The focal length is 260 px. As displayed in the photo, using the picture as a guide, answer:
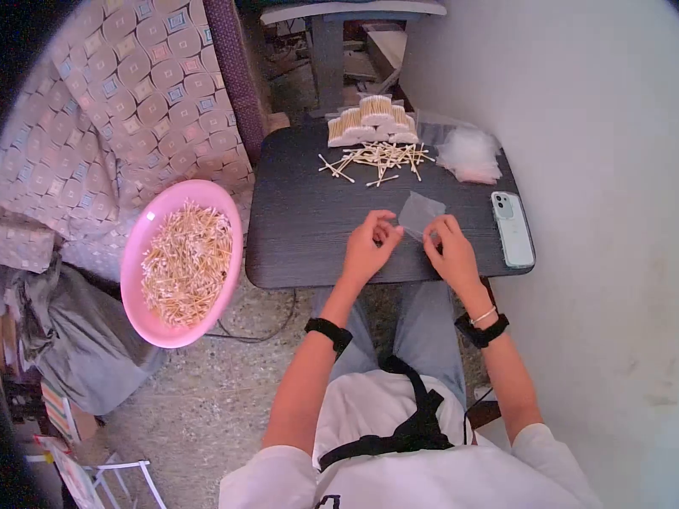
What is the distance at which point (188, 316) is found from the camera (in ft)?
1.485

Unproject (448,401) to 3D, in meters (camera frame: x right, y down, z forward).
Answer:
(0.191, 0.269, 0.388)

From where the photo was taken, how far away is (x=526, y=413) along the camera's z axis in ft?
0.851

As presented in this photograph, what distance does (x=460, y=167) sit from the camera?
0.491m

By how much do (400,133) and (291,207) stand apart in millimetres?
276

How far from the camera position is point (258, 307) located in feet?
3.078

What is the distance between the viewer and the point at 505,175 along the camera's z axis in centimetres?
48.1

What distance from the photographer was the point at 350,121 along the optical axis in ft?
1.591

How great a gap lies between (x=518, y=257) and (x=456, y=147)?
28.0 cm

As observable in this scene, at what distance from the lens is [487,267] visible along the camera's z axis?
16.61 inches

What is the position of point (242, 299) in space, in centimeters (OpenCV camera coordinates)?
(-38.3, 16.7, 95.4)

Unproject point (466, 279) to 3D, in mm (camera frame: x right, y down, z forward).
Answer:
(193, 37, 361)

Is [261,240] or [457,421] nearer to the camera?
[457,421]

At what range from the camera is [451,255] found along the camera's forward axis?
1.234ft

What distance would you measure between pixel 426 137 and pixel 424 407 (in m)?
0.555

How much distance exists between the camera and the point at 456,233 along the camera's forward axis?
38.5cm

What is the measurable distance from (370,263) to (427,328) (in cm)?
27.3

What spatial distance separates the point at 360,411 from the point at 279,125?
0.681m

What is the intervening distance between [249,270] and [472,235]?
42.7 cm
